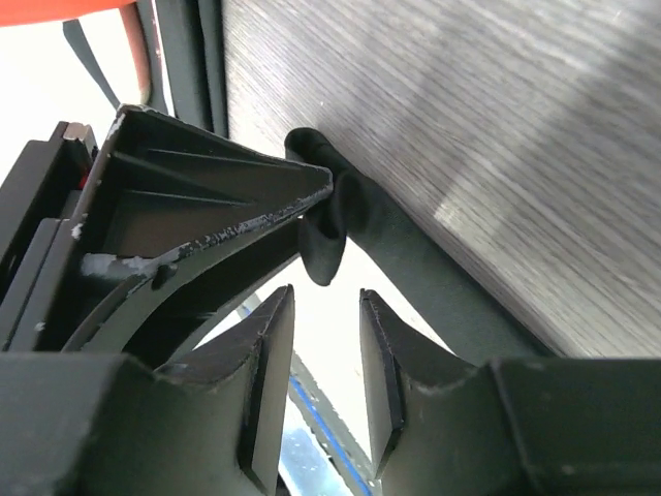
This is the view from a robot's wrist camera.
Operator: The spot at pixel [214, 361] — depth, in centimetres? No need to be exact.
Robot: 8 centimetres
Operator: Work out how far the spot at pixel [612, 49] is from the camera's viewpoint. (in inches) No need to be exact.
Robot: 3 inches
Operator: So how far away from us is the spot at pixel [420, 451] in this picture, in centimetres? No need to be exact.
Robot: 6 centimetres
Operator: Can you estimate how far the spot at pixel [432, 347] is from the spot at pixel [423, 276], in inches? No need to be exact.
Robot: 3 inches
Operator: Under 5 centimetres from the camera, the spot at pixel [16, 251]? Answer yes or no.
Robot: no
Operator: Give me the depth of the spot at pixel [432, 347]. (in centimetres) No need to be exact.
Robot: 9 centimetres
